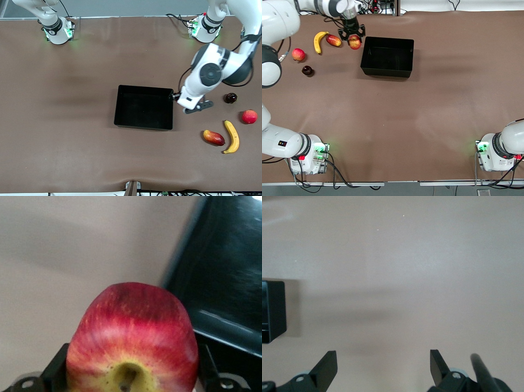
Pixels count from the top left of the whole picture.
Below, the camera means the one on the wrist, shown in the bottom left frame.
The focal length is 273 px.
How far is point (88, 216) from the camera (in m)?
0.346
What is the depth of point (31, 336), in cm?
40.7
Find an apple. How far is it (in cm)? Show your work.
Pixel: (134, 353)
Opposite edges: (67, 354), (197, 354)
Size in the image = 197 − 67 = 130 px
Actual size ≈ 6.3 cm
Depth = focal length × actual size ÷ size in the image = 273 × 6.3 ÷ 130 = 13.2 cm
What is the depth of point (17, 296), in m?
0.389
